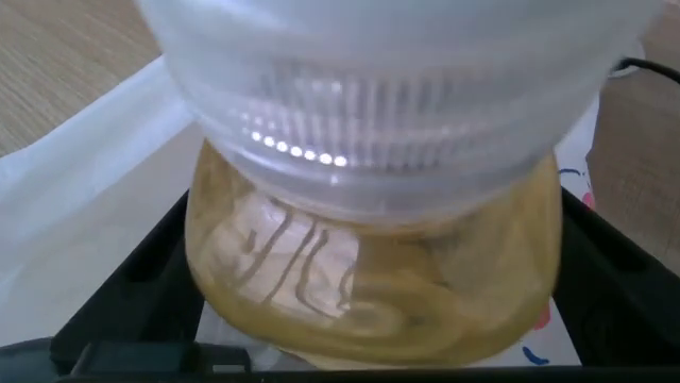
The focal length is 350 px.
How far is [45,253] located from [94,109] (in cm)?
11.8

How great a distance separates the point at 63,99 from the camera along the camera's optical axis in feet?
0.896

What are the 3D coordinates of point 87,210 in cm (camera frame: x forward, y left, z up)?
(22.3, 16.1, -1.2)

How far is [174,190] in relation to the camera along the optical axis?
0.743 feet

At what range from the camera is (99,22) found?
1.040 ft

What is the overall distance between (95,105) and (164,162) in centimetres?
8.8

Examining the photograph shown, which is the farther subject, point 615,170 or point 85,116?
point 85,116

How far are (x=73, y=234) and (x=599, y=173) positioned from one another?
1.038 ft

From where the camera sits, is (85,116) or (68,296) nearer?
(68,296)

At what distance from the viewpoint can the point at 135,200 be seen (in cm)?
22.5

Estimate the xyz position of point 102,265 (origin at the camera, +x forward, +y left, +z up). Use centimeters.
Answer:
(20.3, 13.8, -4.4)

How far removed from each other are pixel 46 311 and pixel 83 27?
10.22 inches

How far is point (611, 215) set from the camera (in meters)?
0.181

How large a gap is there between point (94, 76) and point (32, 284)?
0.174 m

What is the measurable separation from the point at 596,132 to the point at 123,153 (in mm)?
313

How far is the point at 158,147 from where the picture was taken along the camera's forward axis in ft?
0.813

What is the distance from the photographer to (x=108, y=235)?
0.213m

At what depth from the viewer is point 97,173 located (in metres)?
0.237

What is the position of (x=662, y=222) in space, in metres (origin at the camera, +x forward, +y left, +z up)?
(0.178, -0.170, -0.016)

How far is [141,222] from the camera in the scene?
0.216 m
